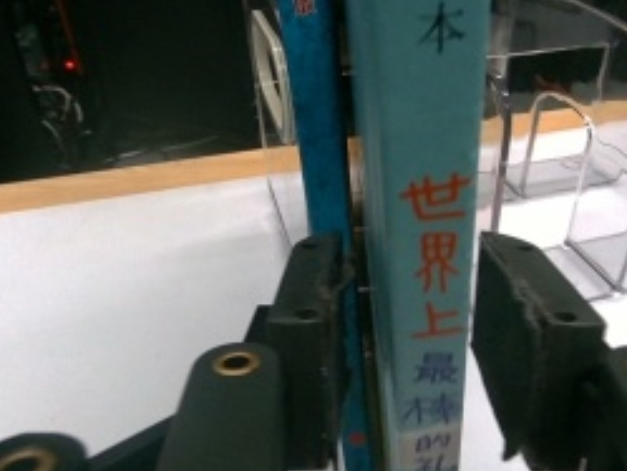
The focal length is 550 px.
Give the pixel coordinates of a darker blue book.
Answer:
[318,96]

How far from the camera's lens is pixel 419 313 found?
0.078 m

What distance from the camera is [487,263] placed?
0.099 meters

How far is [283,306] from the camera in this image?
80 millimetres

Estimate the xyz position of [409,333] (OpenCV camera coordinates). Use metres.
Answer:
(0.014, 0.015, 0.080)

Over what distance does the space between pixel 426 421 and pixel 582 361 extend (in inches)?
1.14

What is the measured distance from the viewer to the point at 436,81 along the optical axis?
0.060 m

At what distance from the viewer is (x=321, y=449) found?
8.0 cm

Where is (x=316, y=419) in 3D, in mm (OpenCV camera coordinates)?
(1, 27, 79)

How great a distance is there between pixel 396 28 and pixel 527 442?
62 millimetres

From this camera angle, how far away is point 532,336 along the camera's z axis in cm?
7.5

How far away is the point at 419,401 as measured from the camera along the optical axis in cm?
8.8

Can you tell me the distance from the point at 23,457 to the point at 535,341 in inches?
2.53

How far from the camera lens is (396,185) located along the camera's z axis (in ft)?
0.220
